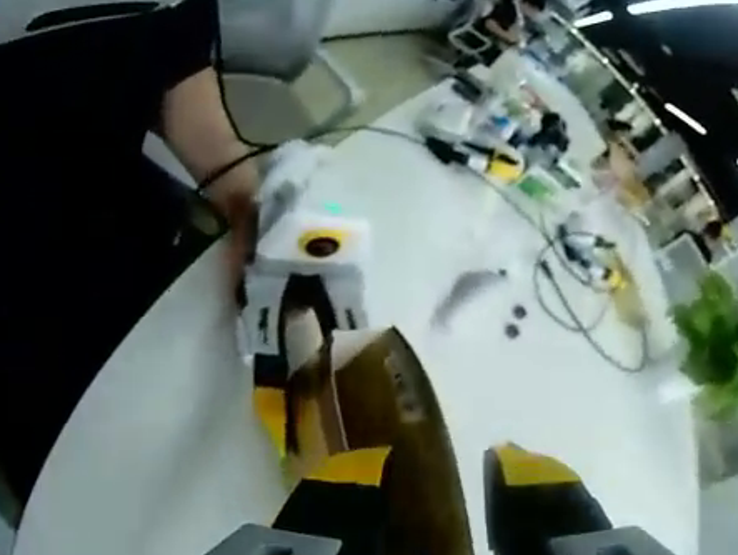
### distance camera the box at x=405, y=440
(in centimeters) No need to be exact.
About 14 centimeters.

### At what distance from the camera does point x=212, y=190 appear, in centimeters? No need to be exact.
About 31 centimeters.

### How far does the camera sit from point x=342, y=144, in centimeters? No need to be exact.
About 50 centimeters.

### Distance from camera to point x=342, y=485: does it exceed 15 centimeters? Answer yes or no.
No.

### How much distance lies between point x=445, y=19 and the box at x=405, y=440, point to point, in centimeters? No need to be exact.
About 604 centimeters.

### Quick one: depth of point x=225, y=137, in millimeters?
About 319 millimeters.

